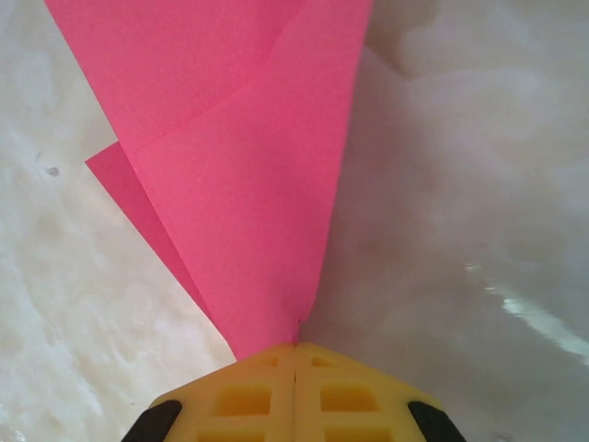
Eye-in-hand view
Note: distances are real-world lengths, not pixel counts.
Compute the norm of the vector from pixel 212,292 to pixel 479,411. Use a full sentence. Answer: The distance of pixel 212,292 from pixel 479,411 is about 8.5 cm.
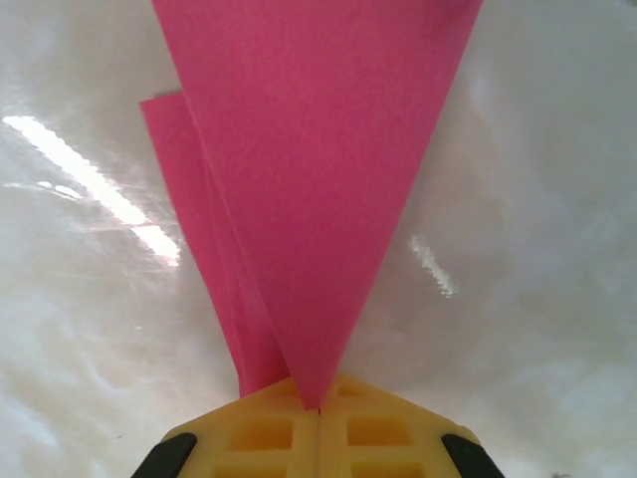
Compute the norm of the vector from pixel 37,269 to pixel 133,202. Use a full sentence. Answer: The distance of pixel 37,269 from pixel 133,202 is about 2.6 cm.
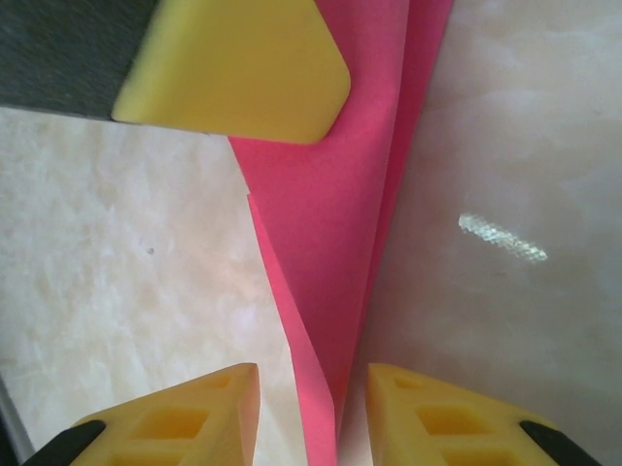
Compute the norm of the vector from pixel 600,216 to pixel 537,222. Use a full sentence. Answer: The distance of pixel 600,216 from pixel 537,222 is about 1.2 cm.
